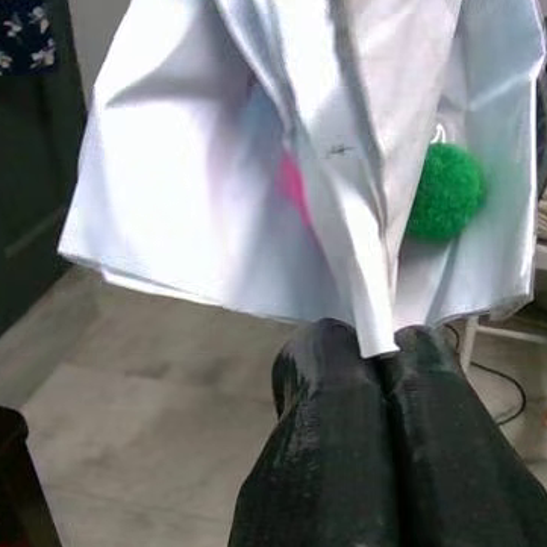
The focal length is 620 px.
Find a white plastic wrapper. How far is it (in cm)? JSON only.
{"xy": [284, 56], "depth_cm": 9.6}
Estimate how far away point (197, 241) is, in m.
0.11
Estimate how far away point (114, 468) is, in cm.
105.1
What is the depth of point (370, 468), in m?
0.06
